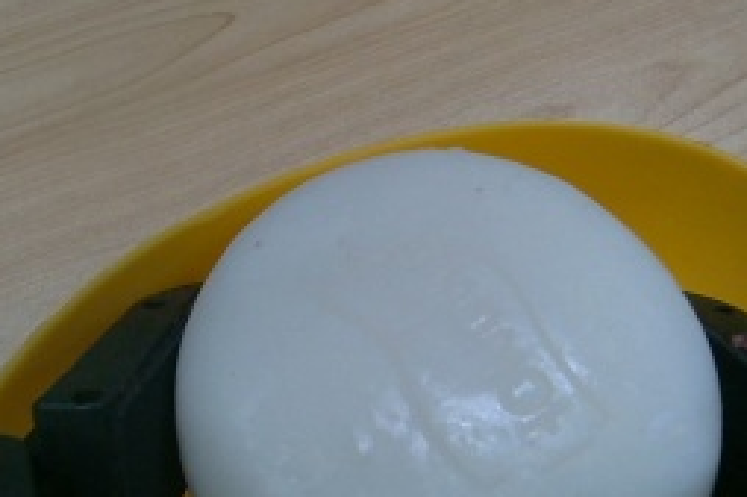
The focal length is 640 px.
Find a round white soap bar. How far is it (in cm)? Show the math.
Pixel: (448, 392)
Edges: (177, 395), (716, 395)
Size in the image = 716 - 177 = 539 px
Physical size ~ 6.0 cm
Distance from the camera = focal length * physical size / size in the image = 640 * 6.0 / 539 = 7.1 cm
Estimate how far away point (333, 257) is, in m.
0.07
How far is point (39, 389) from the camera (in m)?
0.07
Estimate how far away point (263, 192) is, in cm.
7.8
